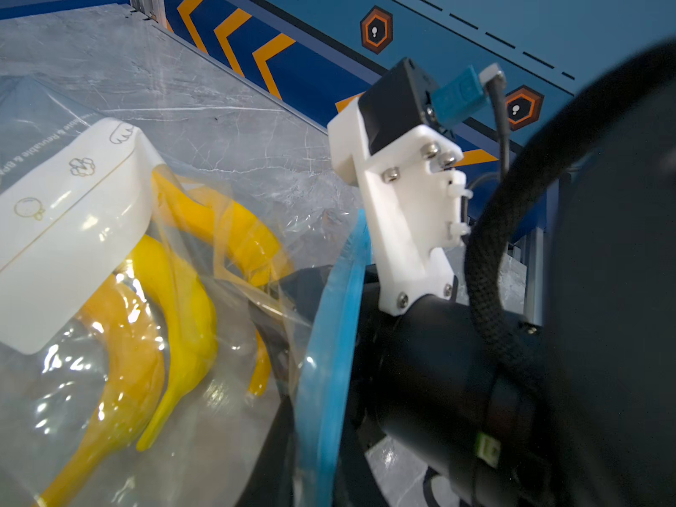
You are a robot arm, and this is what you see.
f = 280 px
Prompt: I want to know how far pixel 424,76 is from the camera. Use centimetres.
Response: The depth is 12.6 centimetres.

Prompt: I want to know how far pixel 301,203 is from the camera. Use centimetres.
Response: The depth is 31.0 centimetres.

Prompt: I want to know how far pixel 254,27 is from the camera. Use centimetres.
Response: The depth is 42.9 centimetres.

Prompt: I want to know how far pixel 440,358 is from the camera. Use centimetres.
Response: The depth is 10.2 centimetres.

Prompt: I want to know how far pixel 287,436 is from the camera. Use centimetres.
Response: The depth is 7.4 centimetres.

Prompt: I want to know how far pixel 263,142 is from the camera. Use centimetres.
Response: The depth is 34.4 centimetres.

